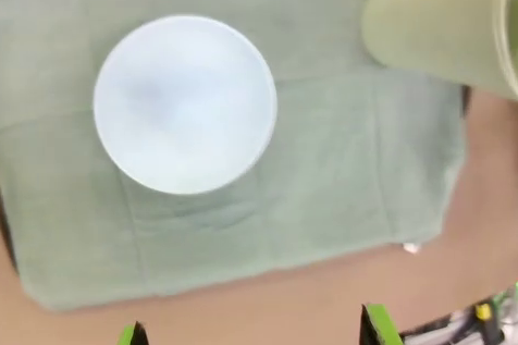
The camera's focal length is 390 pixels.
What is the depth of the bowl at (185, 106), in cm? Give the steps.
Physical size ≈ 12.2 cm
Edges: (185, 15), (185, 194)
Size in pixels = 194 − 15 = 179 px
Depth = focal length × physical size ÷ size in pixels = 390 × 12.2 ÷ 179 = 26.6 cm
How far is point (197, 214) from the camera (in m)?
0.32
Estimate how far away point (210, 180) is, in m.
0.27
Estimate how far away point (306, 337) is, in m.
0.42
